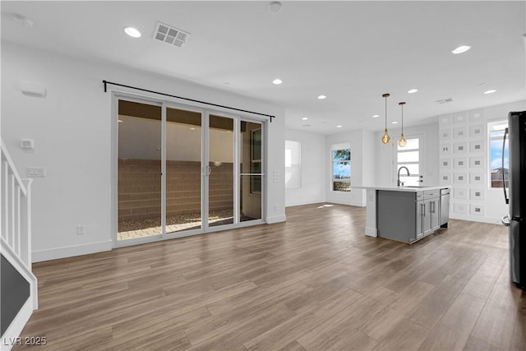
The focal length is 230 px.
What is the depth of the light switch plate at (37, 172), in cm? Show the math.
Endpoints: (26, 172), (46, 172)
Actual size ≈ 25.6 cm
Apparent size = 46 − 26 = 20 px
Distance from the camera = focal length × actual size ÷ apparent size = 230 × 25.6 ÷ 20 = 294.4 cm
